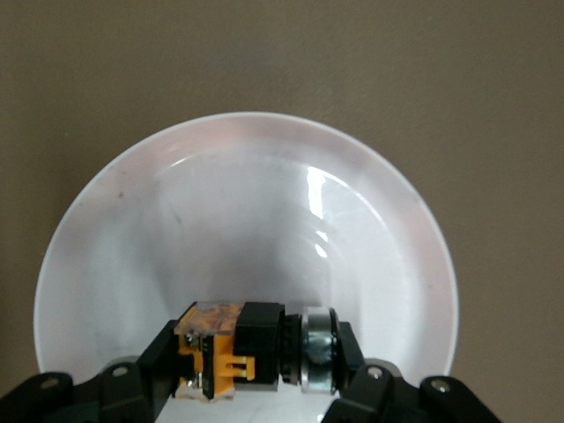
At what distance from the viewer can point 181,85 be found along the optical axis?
0.519 feet

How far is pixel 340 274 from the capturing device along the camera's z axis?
0.165 metres

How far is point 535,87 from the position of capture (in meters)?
0.169

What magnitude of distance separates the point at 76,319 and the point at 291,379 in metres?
0.101

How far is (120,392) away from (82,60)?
0.464ft

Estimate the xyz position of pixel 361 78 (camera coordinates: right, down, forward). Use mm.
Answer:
(37, -64, 163)

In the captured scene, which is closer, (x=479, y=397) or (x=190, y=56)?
(x=190, y=56)

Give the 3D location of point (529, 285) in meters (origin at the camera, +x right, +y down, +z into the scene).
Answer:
(0.129, 0.038, 0.177)

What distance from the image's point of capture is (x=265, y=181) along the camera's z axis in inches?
6.26

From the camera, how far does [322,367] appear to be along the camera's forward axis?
129 millimetres

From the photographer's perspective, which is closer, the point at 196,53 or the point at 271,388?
the point at 271,388

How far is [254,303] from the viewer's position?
15.0cm

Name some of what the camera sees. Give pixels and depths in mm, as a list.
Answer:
- orange switch (255,349): 127 mm

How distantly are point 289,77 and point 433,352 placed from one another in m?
0.147

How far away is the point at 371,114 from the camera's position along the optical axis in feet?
0.541

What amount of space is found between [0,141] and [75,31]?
6.1cm

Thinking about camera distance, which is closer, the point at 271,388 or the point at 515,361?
the point at 271,388

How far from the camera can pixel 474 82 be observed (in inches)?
6.57
